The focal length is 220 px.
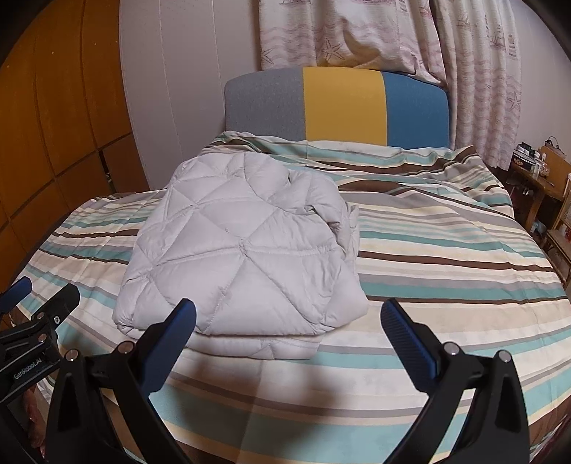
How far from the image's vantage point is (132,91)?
3.712 feet

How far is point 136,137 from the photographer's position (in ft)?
4.496

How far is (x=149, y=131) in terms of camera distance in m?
1.339

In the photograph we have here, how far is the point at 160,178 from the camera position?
1.582 metres

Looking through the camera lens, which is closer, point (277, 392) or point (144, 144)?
point (277, 392)

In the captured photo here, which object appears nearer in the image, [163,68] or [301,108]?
[301,108]

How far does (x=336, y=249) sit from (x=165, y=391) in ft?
0.802

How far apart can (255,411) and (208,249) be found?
6.58 inches

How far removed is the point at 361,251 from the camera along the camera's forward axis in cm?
34.6

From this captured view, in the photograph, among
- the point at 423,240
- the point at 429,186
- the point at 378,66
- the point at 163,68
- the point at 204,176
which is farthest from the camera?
the point at 163,68

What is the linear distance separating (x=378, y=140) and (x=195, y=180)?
89.0 centimetres

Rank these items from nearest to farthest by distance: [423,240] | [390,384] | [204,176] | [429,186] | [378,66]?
1. [390,384]
2. [204,176]
3. [423,240]
4. [429,186]
5. [378,66]

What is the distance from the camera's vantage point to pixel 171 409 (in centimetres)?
15.5

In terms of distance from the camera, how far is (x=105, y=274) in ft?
1.014

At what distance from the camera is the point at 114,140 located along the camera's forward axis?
115.0cm

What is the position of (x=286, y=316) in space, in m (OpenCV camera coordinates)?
(0.000, 0.072, 0.183)

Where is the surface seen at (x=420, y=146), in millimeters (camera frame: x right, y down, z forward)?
(656, -419, 891)

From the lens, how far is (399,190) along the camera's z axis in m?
0.458

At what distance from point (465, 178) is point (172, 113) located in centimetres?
172.9

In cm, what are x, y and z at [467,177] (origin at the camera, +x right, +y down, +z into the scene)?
(76.0, -23.3, 68.7)

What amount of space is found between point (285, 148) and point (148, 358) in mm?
940

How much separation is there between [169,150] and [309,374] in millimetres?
1691

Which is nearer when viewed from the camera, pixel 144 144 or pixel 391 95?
pixel 391 95
